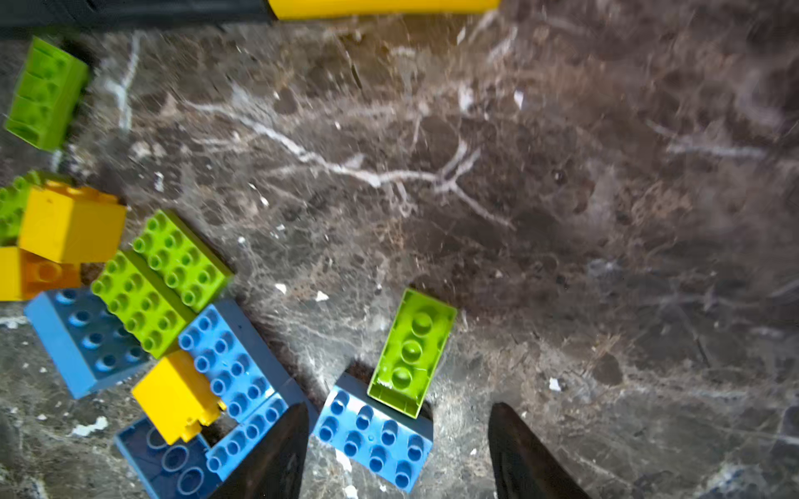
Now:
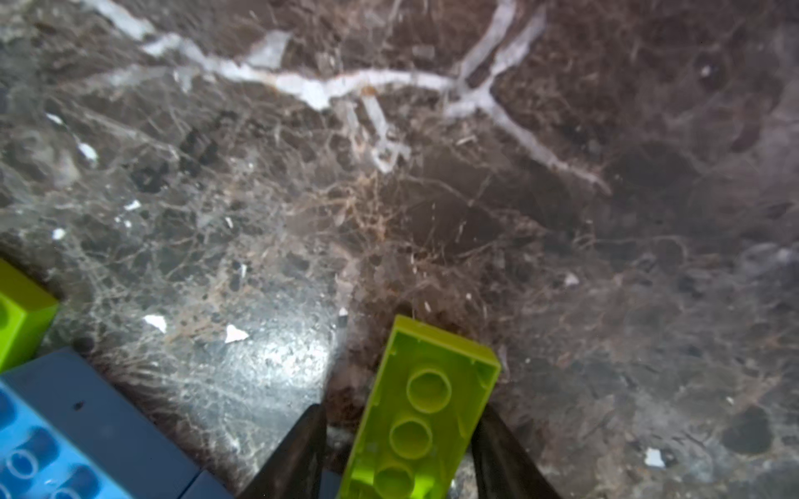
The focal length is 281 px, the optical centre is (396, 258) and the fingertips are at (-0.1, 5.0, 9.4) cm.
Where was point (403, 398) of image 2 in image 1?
[408, 329]
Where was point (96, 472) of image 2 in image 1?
[249, 359]
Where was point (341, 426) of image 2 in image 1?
[373, 353]
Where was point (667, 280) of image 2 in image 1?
[550, 276]
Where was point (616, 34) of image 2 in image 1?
[513, 159]
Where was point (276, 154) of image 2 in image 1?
[353, 206]
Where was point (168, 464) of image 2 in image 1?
[276, 369]
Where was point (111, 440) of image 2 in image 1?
[253, 347]
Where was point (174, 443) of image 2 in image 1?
[278, 360]
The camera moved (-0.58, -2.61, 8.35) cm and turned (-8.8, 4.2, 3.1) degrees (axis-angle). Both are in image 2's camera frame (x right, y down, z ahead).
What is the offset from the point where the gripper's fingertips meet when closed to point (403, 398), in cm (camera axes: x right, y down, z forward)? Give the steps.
Same point in image 1: (408, 329)
Lens distortion: small
With the camera's turn undone = (408, 329) rotated by (8.8, -4.2, -3.1) degrees = (390, 284)
Parallax in y = 284 - 398 = -114 px
Pixels from centre = 284 - 258 = 26 px
Depth = (focal length * move down - pixels from centre * move ahead) / parallax = (281 * (-2.61) - 26 * 8.35) / (-114) = (-733.41 - 217.1) / (-114) = -950.51 / (-114) = 8.3 cm
Right of the camera ~ 0.2 cm
Down from the camera ~ 3.9 cm
Offset = (right, down, depth) - fingertips = (0.2, 3.9, 8.3) - (-0.1, 5.0, 9.4) = (0.3, -1.1, -1.1) cm
Between the fingers? maybe
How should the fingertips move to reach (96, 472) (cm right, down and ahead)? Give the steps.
Same point in image 1: (249, 359)
Lens distortion: small
With the camera's turn undone = (249, 359) rotated by (8.8, -4.2, -3.1) degrees = (234, 324)
Parallax in y = 324 - 472 = -148 px
Pixels from centre = 324 - 258 = 66 px
Depth = (focal length * move down - pixels from centre * move ahead) / parallax = (281 * (-2.61) - 66 * 8.35) / (-148) = (-733.41 - 551.1) / (-148) = -1284.51 / (-148) = 8.7 cm
Right of the camera ~ -9.4 cm
Down from the camera ~ 6.2 cm
Offset = (right, down, depth) - fingertips = (-9.4, 6.2, 8.7) - (-0.1, 5.0, 9.4) = (-9.3, 1.2, -0.7) cm
Between the fingers? no
